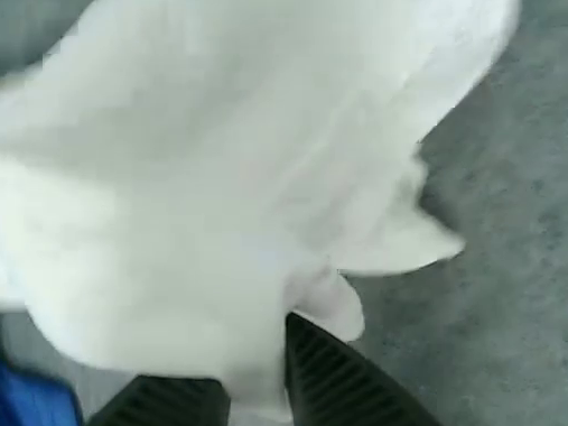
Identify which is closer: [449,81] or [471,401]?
[449,81]

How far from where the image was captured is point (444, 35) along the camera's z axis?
188 mm

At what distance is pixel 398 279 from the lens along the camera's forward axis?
0.761 feet

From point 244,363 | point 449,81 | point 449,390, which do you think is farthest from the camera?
point 449,390

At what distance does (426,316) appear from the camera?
0.23 metres

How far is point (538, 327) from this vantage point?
0.23 metres

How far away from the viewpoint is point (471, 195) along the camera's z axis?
0.22 m

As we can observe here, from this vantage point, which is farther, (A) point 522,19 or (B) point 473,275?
(B) point 473,275

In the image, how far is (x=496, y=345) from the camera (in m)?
0.24

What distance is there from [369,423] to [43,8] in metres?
0.21

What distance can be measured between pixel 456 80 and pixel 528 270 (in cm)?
9.6

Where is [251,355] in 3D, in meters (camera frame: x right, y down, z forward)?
(-0.007, 0.033, 0.114)

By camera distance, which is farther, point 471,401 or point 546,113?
point 471,401

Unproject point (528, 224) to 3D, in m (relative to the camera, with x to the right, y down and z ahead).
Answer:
(0.109, 0.005, 0.224)

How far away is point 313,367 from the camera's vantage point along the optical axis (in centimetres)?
10.3

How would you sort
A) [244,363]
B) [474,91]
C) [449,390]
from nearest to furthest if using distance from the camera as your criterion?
[244,363], [474,91], [449,390]

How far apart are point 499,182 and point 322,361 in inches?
5.99

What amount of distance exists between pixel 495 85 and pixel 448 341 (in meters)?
0.12

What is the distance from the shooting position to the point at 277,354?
0.12m

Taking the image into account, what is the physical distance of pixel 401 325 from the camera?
23.6 centimetres

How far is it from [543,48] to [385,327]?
137 millimetres

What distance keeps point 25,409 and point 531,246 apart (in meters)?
0.25

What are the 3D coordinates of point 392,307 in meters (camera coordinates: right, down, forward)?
(0.051, 0.044, 0.235)
